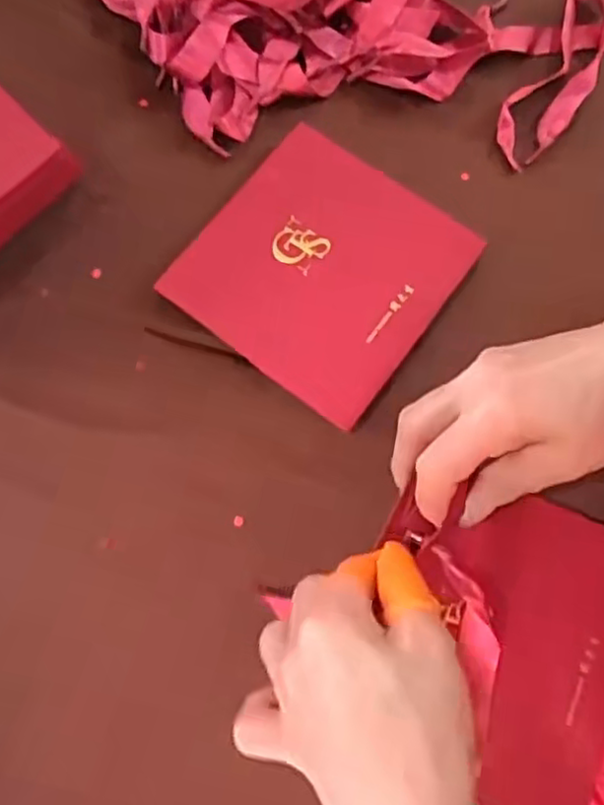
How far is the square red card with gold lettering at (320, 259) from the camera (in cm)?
39.7
